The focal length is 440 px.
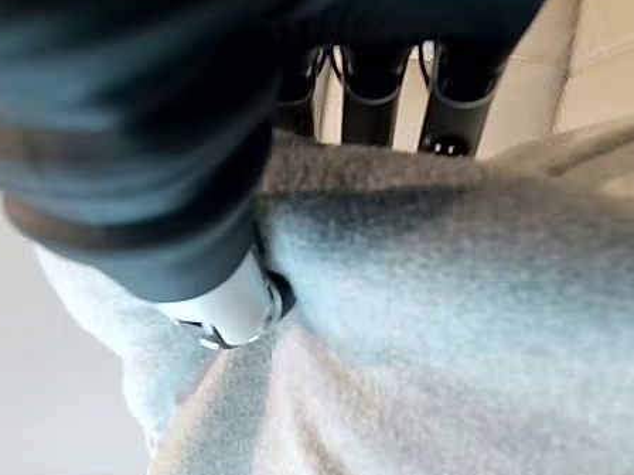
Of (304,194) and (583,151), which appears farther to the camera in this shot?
(583,151)

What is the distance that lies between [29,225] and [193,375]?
8.0cm

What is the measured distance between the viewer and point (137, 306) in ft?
0.40

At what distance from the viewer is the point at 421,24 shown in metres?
0.07

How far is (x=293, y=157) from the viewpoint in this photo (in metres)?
0.11

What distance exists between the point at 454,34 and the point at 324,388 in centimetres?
8.6

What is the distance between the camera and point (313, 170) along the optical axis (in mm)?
112

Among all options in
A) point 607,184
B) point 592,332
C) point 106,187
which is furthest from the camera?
point 607,184

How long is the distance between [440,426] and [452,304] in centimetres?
3.2

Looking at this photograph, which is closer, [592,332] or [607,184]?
[592,332]

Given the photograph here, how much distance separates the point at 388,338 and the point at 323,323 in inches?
0.68

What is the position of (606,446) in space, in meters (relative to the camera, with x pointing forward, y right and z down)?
(0.101, 0.063, 0.046)

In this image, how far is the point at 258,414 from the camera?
0.12 meters

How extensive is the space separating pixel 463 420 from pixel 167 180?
0.09 m

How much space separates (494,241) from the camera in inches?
3.90

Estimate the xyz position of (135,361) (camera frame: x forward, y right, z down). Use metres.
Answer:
(0.130, -0.056, 0.038)

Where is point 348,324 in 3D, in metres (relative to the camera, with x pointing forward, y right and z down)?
(0.113, 0.008, 0.022)

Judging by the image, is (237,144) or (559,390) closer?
(237,144)

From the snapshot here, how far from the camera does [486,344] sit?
0.10 m

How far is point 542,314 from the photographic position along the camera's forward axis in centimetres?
9.9

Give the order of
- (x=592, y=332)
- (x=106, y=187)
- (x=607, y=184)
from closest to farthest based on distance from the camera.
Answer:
(x=106, y=187) < (x=592, y=332) < (x=607, y=184)

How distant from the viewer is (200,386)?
0.436 feet

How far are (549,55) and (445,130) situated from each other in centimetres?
56.5
